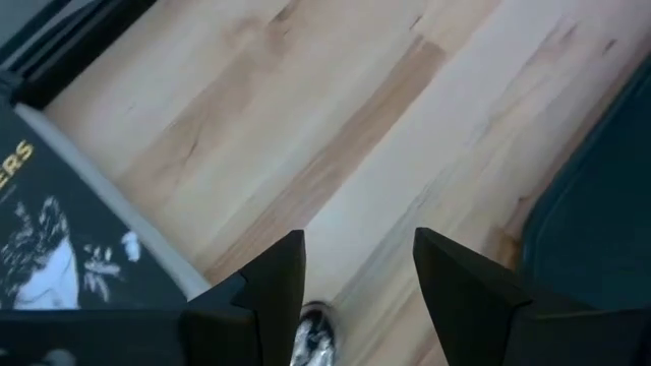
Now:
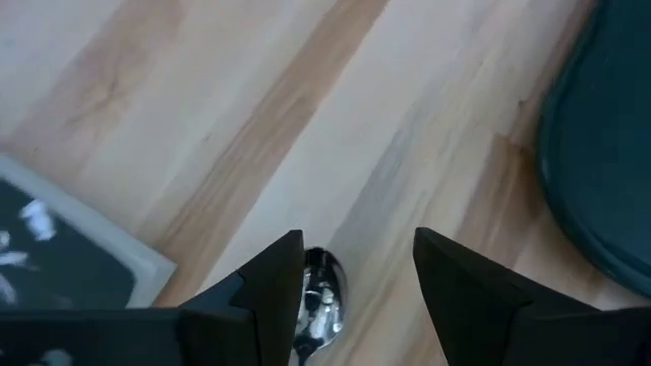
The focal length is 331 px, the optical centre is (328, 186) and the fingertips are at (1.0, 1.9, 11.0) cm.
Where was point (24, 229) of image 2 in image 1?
[122, 251]
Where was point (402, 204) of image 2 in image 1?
[402, 271]
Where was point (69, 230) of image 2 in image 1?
[149, 256]
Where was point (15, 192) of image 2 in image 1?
[120, 223]
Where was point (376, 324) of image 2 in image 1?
out of view
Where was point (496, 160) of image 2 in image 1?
[490, 247]
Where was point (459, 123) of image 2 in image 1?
[461, 210]
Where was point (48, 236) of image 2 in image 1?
[135, 258]
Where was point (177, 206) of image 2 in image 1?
[225, 247]
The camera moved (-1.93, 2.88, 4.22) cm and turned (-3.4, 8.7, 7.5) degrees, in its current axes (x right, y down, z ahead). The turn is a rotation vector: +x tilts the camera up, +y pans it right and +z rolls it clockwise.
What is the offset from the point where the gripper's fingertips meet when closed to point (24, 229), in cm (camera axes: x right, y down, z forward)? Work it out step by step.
Same point in image 1: (122, 251)
Lens distortion: small
With the camera's turn undone = (122, 251) rotated by (3.4, -8.7, -7.5) degrees = (59, 269)
Shift in y = 269 − 229 = 40 px
Pixels from centre = 269 − 186 = 83 px
Depth = (focal length × move down − pixels from centre × move ahead) / shift = (331 × 2.88 − 83 × 4.22) / 40 = (953.28 − 350.26) / 40 = 603.02 / 40 = 15.1 cm
Right of the camera ≈ -14.1 cm
Down from the camera ≈ 2.0 cm
From the fingertips = (right, down, depth) − fingertips = (-14.1, 2.0, 15.1) − (1.0, 1.9, 11.0) = (-15.1, 0.1, 4.1) cm
Is that point where the fingertips would close? no
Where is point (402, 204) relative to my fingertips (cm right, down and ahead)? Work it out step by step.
Same point in image 1: (402, 271)
Lens distortion: small
With the camera's turn undone = (402, 271) rotated by (3.4, -8.7, -7.5) degrees = (359, 242)
Shift in x = 359 − 402 = -43 px
Pixels from centre = 359 − 328 = 31 px
Depth = (focal length × move right − pixels from centre × move ahead) / shift = (331 × (-1.93) − 31 × 4.22) / (-43) = (-638.83 − 130.82) / (-43) = -769.65 / (-43) = 17.9 cm
Right of the camera = (x − centre x) × depth / focal length = (402 − 328) × 17.9 / 331 = 4.0 cm
Down from the camera = (y − centre y) × depth / focal length = (204 − 186) × 17.9 / 331 = 1.0 cm
From the fingertips = (right, down, depth) − fingertips = (4.0, 1.0, 17.9) − (1.0, 1.9, 11.0) = (3.0, -0.9, 6.9) cm
Is that point where the fingertips would close? no
